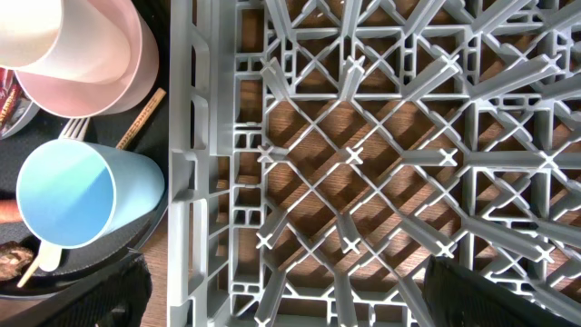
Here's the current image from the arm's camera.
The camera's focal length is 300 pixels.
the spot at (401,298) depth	24.5 cm
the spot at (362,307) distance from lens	25.5 cm
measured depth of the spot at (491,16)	21.4 cm
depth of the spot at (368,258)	24.1 cm
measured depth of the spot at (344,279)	24.1 cm
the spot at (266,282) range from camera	26.2 cm
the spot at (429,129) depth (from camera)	25.4 cm
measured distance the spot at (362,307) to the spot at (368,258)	5.0 cm
